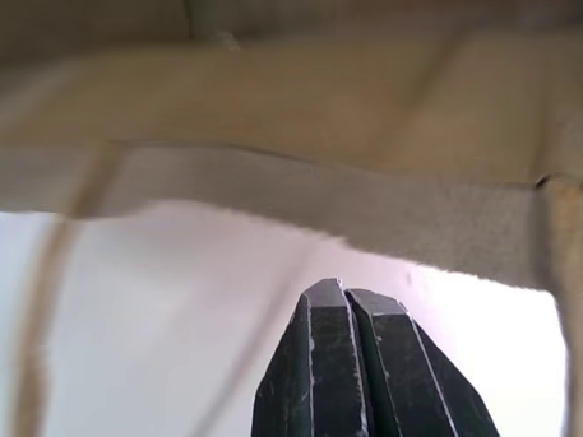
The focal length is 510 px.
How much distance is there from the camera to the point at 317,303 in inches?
3.22

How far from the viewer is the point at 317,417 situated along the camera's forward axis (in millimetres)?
61

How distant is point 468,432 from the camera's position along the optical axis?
61 millimetres

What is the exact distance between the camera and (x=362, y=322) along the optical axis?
0.249ft

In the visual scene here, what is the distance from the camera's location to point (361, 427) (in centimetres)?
6.0

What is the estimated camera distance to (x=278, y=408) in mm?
65

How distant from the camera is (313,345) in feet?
0.234

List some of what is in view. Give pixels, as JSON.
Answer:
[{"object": "loose handle", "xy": [577, 358]}]

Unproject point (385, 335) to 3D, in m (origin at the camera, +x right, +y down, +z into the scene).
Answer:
(0.014, 0.017, 0.072)

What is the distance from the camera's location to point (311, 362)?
0.224 feet

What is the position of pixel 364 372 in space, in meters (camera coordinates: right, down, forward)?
(0.010, 0.021, 0.069)

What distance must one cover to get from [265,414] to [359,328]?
1.9 centimetres
